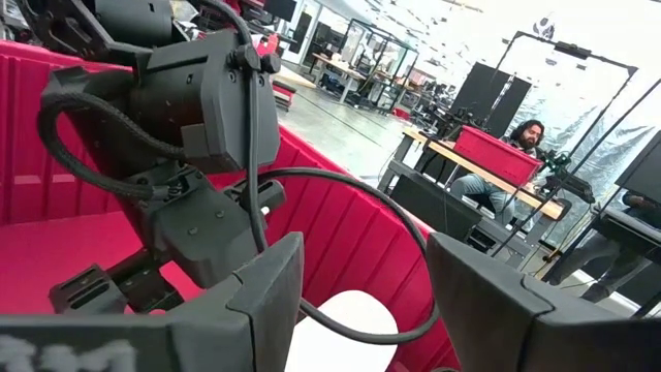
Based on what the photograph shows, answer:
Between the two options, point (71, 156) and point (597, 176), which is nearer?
point (71, 156)

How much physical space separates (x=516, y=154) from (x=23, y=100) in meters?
2.40

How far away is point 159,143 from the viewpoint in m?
0.19

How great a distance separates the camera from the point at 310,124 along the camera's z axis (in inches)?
181.45

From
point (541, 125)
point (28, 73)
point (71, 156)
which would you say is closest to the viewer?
point (71, 156)

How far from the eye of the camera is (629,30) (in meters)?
3.50

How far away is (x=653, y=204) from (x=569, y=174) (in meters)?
0.48

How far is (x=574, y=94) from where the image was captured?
11.000 feet

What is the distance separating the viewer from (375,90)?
21.026 ft

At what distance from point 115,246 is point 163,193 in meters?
0.28

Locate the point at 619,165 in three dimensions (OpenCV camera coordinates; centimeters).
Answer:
(325.9, -24.3, 373.7)

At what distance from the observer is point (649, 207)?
6.751 ft

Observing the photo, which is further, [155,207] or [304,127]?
[304,127]

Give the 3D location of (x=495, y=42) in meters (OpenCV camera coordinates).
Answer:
(2.224, -1.970, 4.507)

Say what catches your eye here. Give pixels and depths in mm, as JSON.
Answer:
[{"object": "seated person", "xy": [529, 134], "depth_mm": 2936}]

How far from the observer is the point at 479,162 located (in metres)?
2.28

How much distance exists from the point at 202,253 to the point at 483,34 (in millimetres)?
5442

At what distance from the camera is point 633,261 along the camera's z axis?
2.26m
